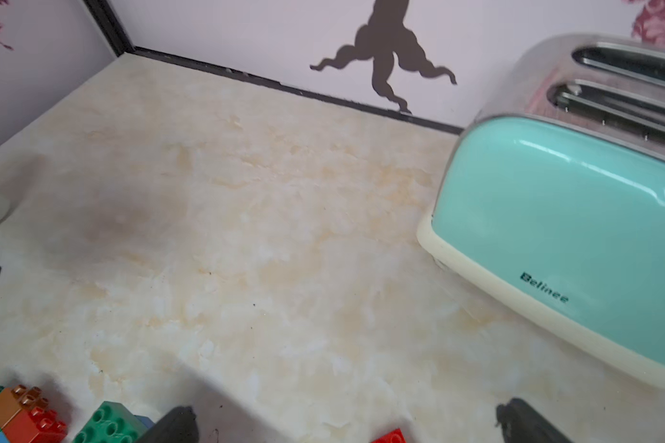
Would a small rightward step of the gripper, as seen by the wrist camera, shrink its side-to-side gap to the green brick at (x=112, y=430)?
no
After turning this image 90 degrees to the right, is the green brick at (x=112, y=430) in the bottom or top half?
top
